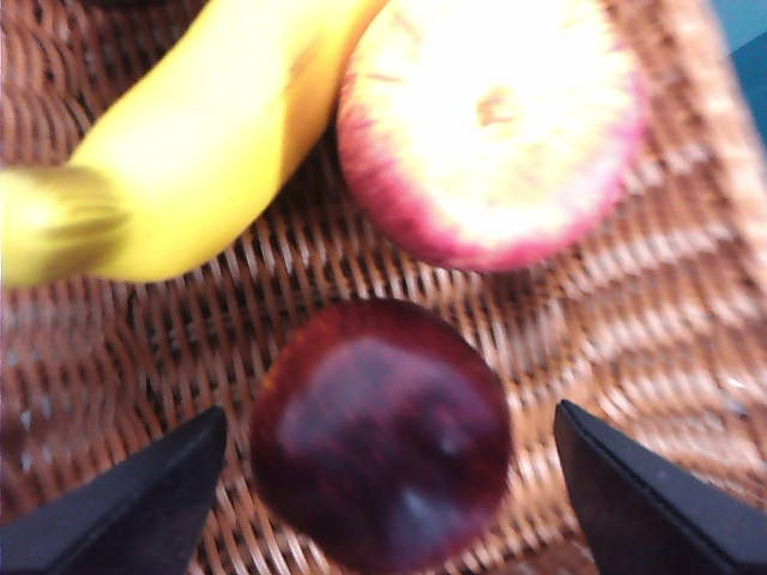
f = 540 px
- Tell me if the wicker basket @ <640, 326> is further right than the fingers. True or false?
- True.
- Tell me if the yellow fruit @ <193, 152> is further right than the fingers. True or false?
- False.
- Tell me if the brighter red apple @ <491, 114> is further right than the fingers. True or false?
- True.
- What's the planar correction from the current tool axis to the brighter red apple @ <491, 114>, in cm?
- Right 1.9 centimetres, then up 6.5 centimetres.
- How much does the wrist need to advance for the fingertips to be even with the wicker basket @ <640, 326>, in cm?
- 4.0 centimetres.
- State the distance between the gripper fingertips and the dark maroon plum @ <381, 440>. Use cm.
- 1.7 centimetres.
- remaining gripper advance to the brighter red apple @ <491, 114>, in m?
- 0.013 metres.
